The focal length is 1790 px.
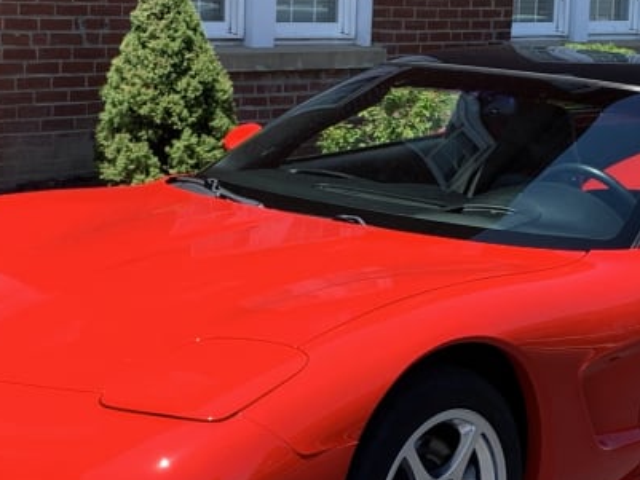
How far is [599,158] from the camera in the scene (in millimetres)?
5283

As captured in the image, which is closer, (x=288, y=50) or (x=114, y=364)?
(x=114, y=364)

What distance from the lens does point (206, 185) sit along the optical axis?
5640 mm

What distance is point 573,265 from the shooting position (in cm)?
480

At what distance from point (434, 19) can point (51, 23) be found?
136 inches

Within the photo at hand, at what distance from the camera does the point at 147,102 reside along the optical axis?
924 centimetres

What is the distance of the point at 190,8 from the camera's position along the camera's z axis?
31.0 feet

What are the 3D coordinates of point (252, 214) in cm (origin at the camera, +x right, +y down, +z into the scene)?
(-19, -7, 521)

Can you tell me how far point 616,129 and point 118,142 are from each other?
434 centimetres

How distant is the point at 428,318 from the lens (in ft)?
13.9

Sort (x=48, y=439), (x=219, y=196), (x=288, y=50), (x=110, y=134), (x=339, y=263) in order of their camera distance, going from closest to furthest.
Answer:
(x=48, y=439) → (x=339, y=263) → (x=219, y=196) → (x=110, y=134) → (x=288, y=50)

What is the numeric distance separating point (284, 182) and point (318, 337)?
152cm

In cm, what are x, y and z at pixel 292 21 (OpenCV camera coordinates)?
(-17, -140, 1159)

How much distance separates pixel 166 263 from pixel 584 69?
5.84 ft

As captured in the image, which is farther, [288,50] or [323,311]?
[288,50]

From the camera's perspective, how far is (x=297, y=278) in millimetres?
4486

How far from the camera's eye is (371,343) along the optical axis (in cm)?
408

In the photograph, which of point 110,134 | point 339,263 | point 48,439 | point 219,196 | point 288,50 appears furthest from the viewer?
point 288,50

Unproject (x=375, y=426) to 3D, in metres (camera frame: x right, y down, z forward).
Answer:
(0.13, 0.42, 4.04)

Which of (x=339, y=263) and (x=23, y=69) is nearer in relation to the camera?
(x=339, y=263)

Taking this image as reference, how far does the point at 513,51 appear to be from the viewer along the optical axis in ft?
20.0

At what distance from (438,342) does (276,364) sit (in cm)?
44

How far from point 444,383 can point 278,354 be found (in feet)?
1.47
